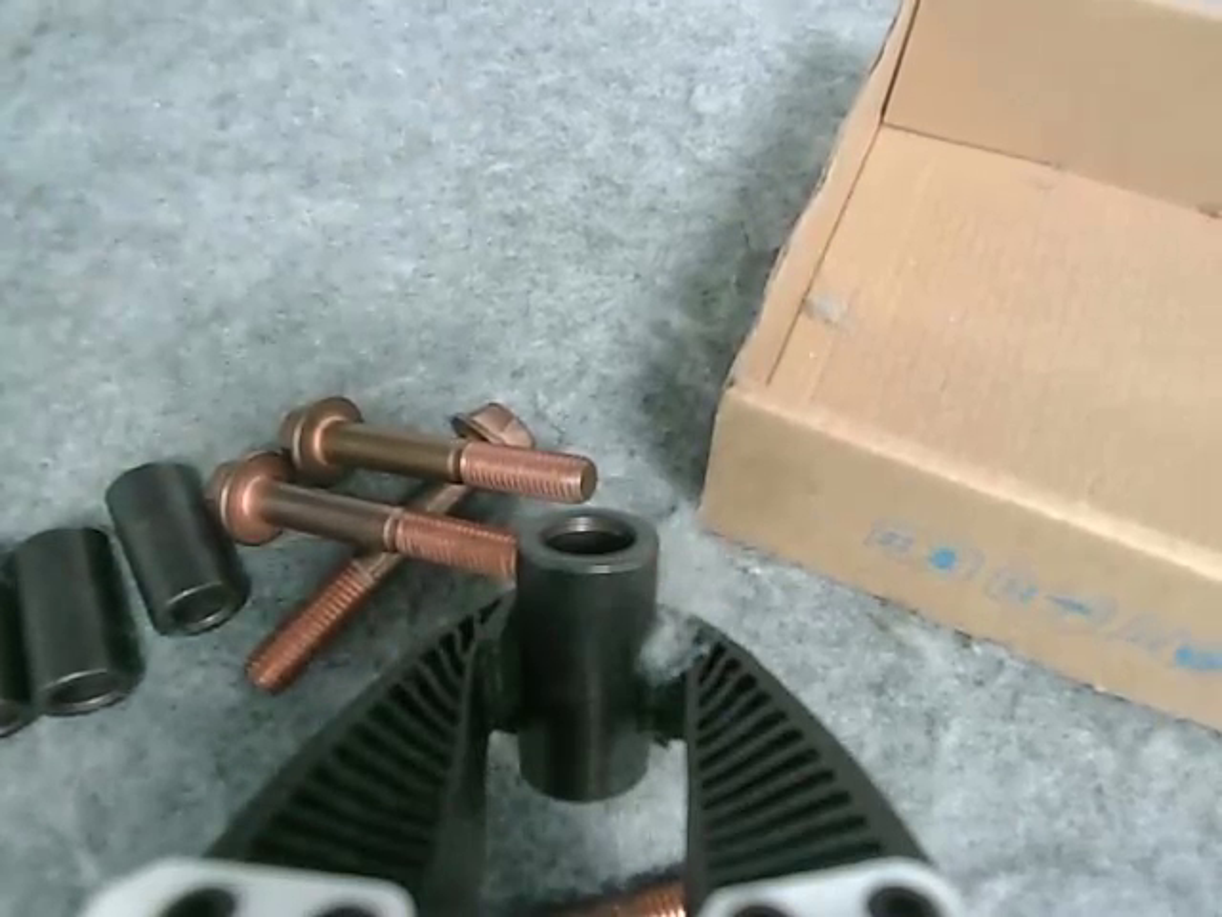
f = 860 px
The breadth of the upright black sleeve is about 1.7 cm.
Physically, the upright black sleeve is about 4.0 cm in length.
